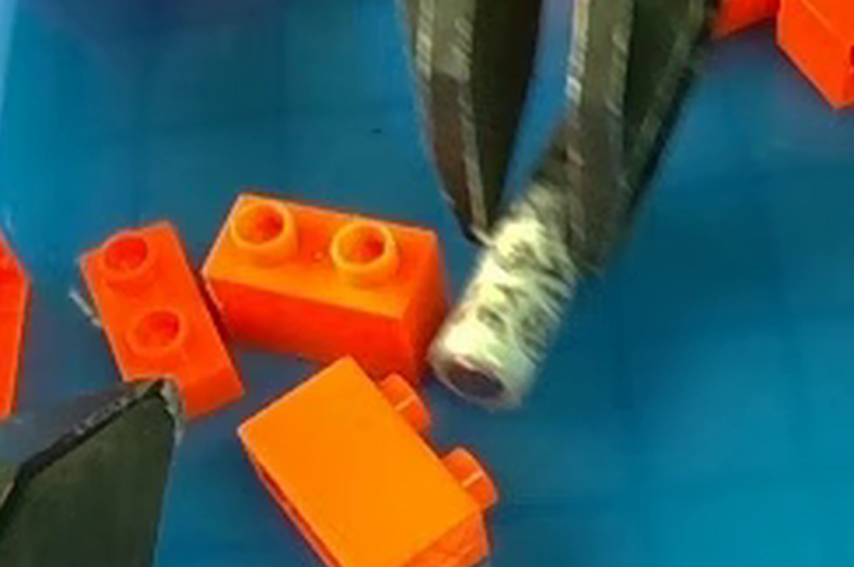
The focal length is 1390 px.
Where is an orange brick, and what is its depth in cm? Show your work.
Pixel: (152, 309)
Endpoints: (112, 345), (205, 305)
Apparent span = √((205 - 112)² + (345 - 305)²) = 101 px
True span ≈ 1.5 cm
Distance = focal length × true span / apparent span = 1390 × 1.5 / 101 = 20.6 cm
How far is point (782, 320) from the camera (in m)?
0.208
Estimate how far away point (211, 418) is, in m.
0.205
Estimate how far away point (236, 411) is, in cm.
20.5
